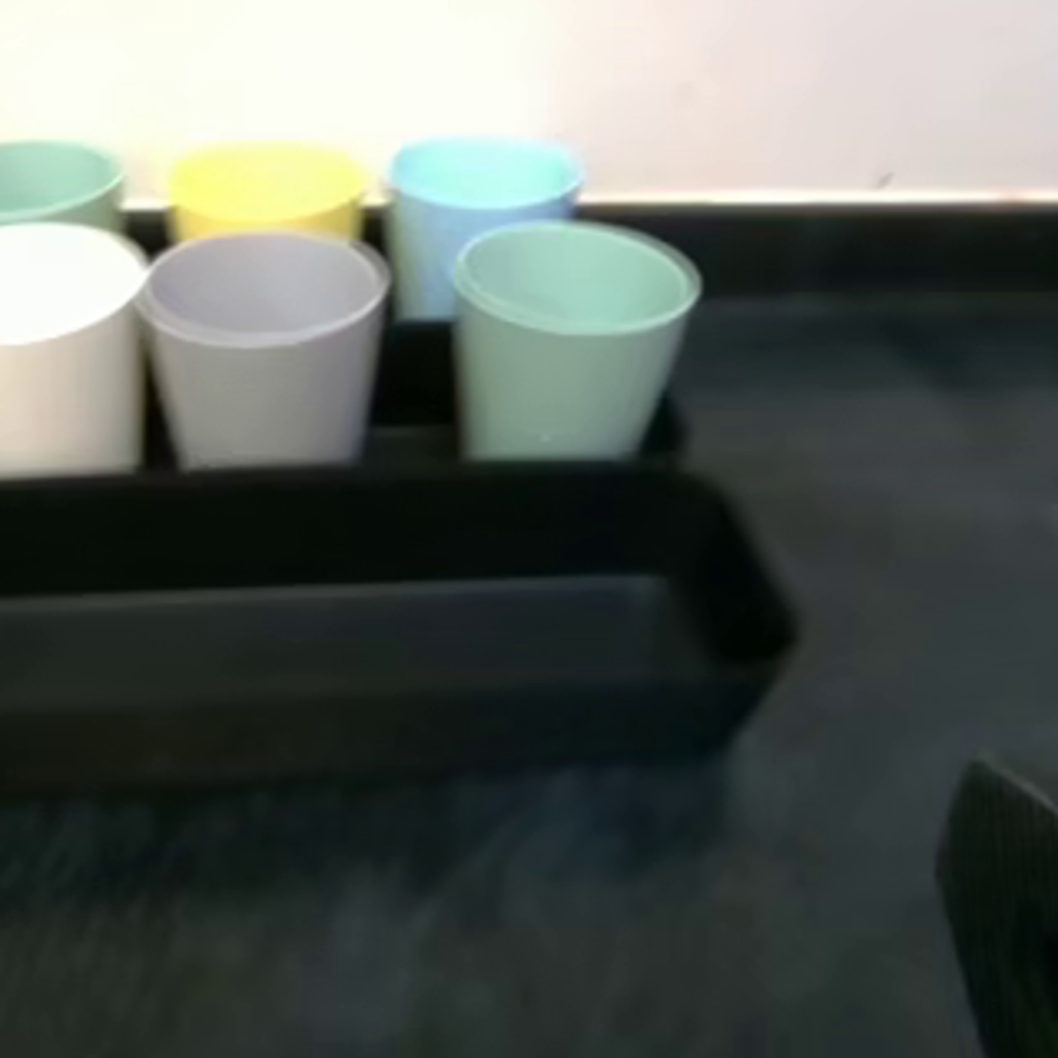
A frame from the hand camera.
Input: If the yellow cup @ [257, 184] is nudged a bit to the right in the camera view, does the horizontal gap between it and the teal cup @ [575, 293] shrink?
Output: Yes
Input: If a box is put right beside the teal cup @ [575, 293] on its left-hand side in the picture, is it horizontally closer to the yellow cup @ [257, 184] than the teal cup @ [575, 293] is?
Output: Yes
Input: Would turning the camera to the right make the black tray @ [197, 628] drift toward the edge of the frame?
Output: Yes
